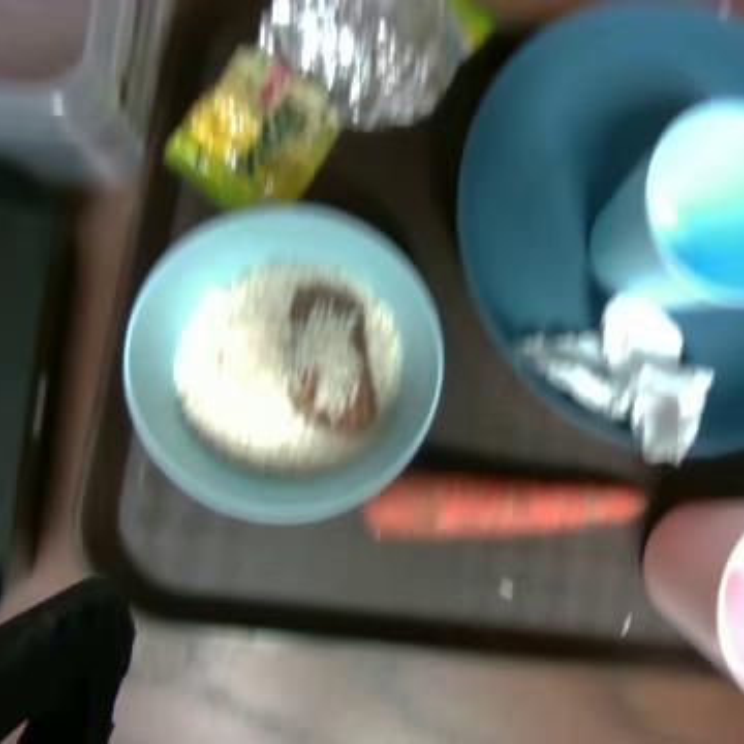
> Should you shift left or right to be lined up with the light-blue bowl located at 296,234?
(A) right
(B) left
(B) left
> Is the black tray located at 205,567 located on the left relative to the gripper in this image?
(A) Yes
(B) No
(A) Yes
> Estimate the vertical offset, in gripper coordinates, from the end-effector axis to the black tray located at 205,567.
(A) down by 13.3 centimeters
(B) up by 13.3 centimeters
(A) down by 13.3 centimeters
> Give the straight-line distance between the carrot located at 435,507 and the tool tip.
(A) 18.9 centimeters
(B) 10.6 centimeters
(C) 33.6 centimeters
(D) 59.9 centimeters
(A) 18.9 centimeters
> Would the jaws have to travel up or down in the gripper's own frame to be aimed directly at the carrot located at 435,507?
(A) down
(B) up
(A) down
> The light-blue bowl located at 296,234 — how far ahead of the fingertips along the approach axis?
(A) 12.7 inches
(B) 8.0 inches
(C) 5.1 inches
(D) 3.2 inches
(B) 8.0 inches
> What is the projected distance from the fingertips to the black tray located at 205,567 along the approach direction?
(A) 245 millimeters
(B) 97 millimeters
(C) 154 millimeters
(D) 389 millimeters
(C) 154 millimeters
